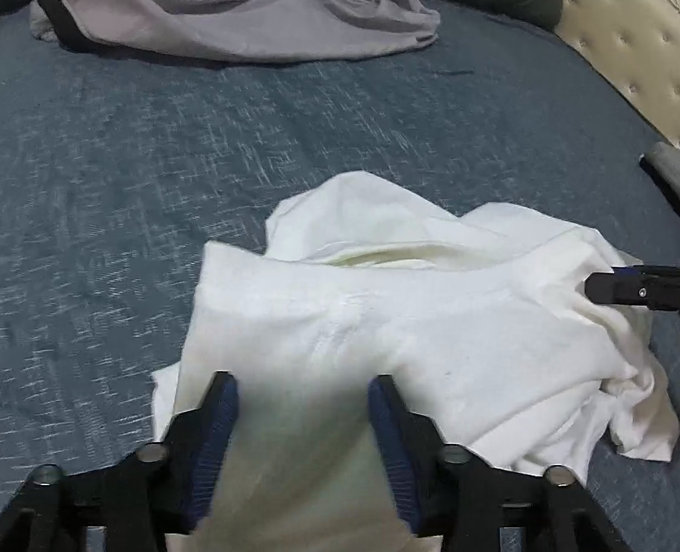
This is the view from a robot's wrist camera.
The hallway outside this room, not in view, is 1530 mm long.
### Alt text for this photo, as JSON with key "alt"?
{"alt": "Robot grippers handling a piece of cloth on a bed"}

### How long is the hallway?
1530 mm

### Based on this photo, what's the distance between the surface at 38,367 and the white garment near 421,329?
17.3 cm

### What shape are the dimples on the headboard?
The dimples on the headboard look small and roundish.

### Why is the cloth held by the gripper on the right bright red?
It isn't red; the cloth held by the gripper on the right is white.

### What's the camera's distance to the surface at 553,320?
16.9 cm

### Which is closer to the camera if you compare the surface at 59,371 and the surface at 416,64?
the surface at 59,371

